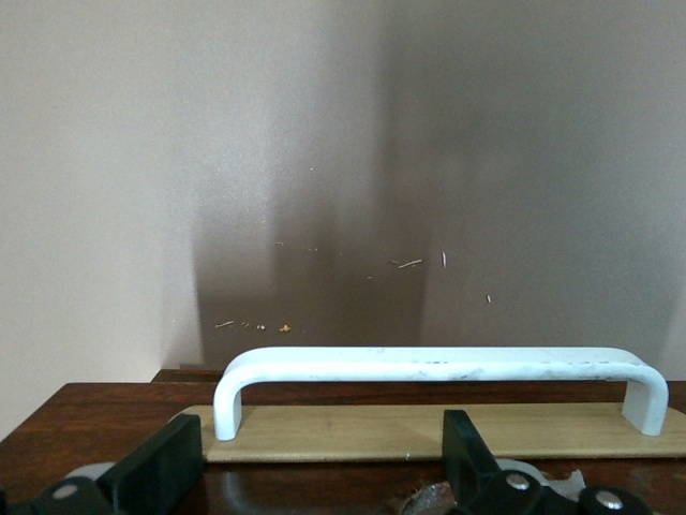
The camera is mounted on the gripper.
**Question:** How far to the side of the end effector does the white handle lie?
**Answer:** 0.017 m to the left.

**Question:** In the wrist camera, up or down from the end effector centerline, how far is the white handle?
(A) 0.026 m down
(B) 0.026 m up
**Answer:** (B)

